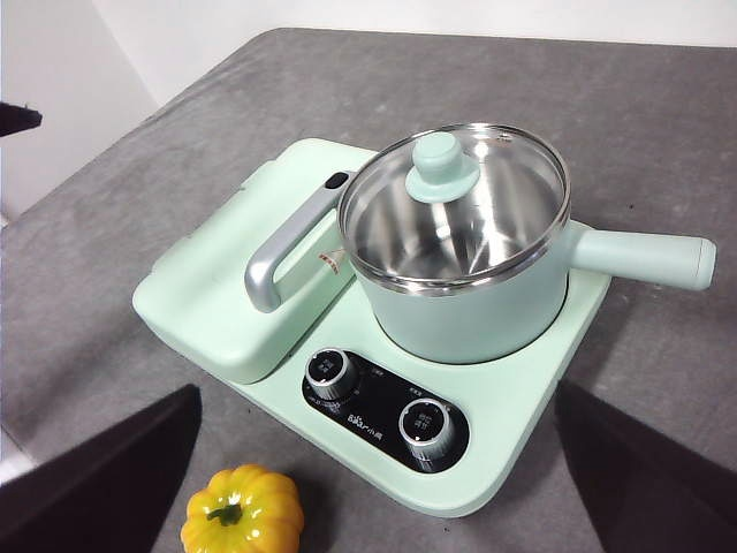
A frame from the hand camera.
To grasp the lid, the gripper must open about ten centimetres.
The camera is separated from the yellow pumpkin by thirty-four centimetres.
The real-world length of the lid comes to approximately fifteen centimetres.
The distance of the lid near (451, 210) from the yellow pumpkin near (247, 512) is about twenty-four centimetres.
